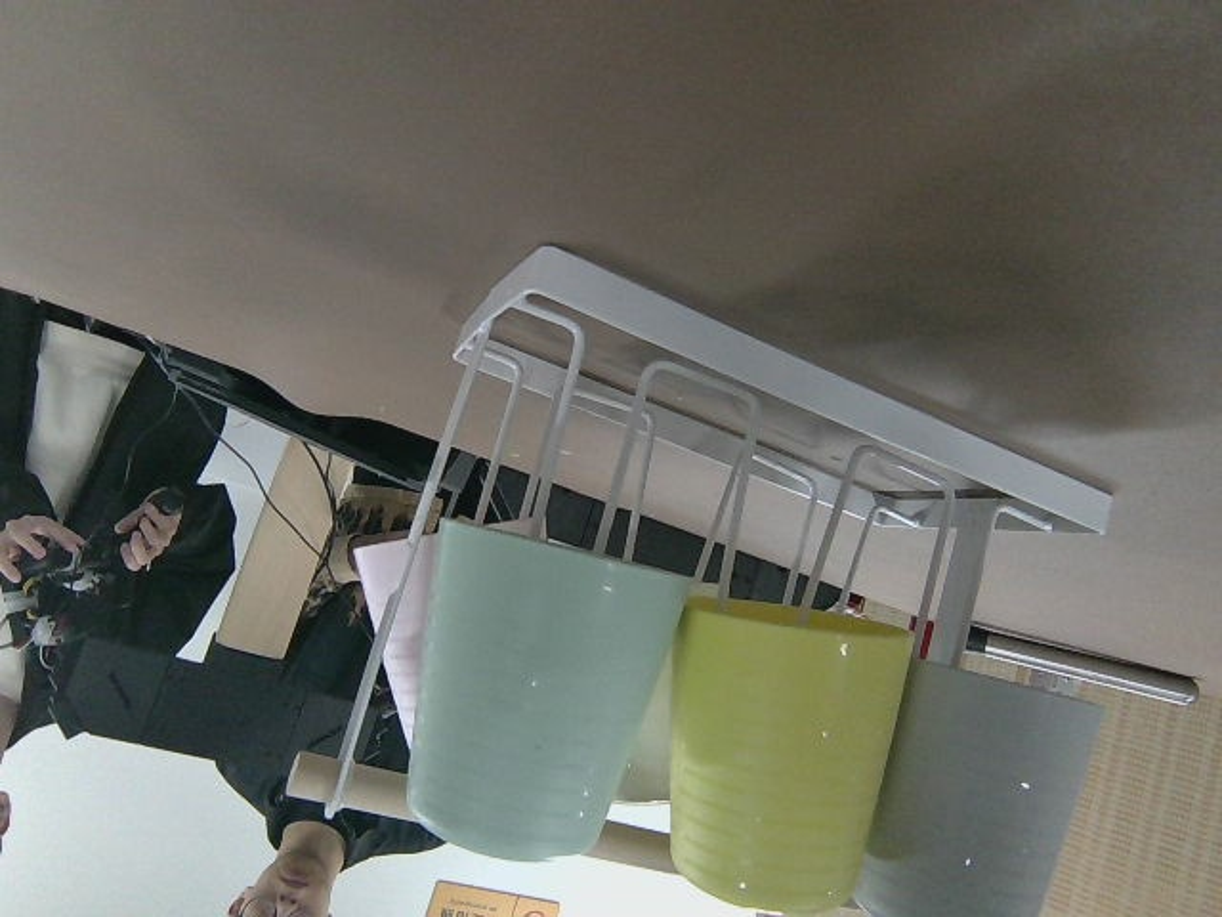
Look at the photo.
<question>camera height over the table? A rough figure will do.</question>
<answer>approx. 95 mm</answer>
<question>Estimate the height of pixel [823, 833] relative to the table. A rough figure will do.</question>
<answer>approx. 135 mm</answer>
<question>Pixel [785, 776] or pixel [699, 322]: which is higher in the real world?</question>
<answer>pixel [785, 776]</answer>
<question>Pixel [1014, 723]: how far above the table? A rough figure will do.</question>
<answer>approx. 90 mm</answer>
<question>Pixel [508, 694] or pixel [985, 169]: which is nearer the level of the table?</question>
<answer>pixel [985, 169]</answer>
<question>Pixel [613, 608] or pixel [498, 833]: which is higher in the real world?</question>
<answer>pixel [498, 833]</answer>
